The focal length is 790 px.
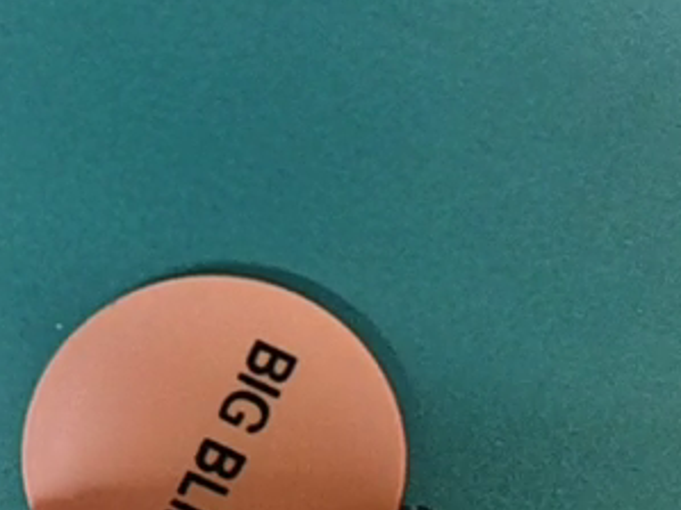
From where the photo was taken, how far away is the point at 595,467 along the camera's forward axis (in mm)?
107

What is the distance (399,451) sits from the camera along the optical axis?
99mm

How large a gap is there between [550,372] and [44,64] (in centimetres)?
8.0

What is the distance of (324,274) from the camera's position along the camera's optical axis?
10.2 cm

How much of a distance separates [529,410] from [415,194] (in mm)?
34

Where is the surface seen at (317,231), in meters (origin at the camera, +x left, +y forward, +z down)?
(0.003, 0.102, -0.003)

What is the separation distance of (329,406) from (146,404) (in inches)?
0.89

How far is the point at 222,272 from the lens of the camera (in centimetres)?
10.0

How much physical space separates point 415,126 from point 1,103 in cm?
5.6

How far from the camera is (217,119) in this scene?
0.100 metres

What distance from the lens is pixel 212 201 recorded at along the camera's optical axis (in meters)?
0.100

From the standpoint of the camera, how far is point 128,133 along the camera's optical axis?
0.098 metres

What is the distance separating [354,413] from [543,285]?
31 millimetres

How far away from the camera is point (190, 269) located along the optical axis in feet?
0.325

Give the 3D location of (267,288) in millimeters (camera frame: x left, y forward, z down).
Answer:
(9, 98, 4)

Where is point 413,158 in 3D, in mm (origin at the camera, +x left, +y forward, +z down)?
(-10, 104, -13)

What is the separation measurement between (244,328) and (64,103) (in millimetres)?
38

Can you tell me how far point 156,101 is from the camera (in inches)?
3.89
